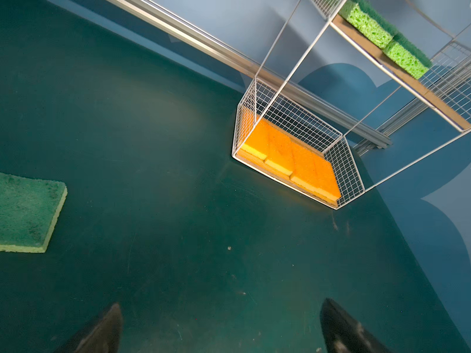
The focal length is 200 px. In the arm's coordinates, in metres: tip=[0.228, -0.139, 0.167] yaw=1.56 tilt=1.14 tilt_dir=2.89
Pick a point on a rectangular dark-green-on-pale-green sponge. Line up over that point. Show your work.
Rectangular dark-green-on-pale-green sponge: at (0, 210)
Going straight down, the gripper lands at: (154, 318)
Offset right in the image ≈ -0.160 m
Offset up in the image ≈ 0.076 m
Image right, in the arm's axes = (cos(yaw), sin(yaw)) = (cos(1.56), sin(1.56)) = (0.011, 1.000)
Image up, in the arm's axes = (-sin(yaw), cos(yaw)) = (-1.000, 0.011)
Move = offset right × image right + offset up × image up = -0.160 × (0.011, 1.000) + 0.076 × (-1.000, 0.011) = (-0.078, -0.159) m
Target = tip + move = (0.228, -0.139) + (-0.078, -0.159) = (0.150, -0.298) m
Distance to move = √((-0.078)² + (-0.159)²) = 0.177 m
Lined up before moving (within 0.02 m)? 0.177 ≥ 0.02, so no
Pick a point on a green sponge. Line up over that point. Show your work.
Green sponge: at (400, 50)
Going straight down, the gripper lands at: (154, 318)
Offset right in the image ≈ 0.201 m
Offset up in the image ≈ 0.256 m
Image right, in the arm's axes = (cos(yaw), sin(yaw)) = (cos(1.56), sin(1.56)) = (0.011, 1.000)
Image up, in the arm's axes = (-sin(yaw), cos(yaw)) = (-1.000, 0.011)
Move = offset right × image right + offset up × image up = 0.201 × (0.011, 1.000) + 0.256 × (-1.000, 0.011) = (-0.254, 0.204) m
Target = tip + move = (0.228, -0.139) + (-0.254, 0.204) = (-0.026, 0.065) m
Distance to move = √((-0.254)² + 0.204²) = 0.326 m
Lined up before moving (within 0.02 m)? 0.326 ≥ 0.02, so no
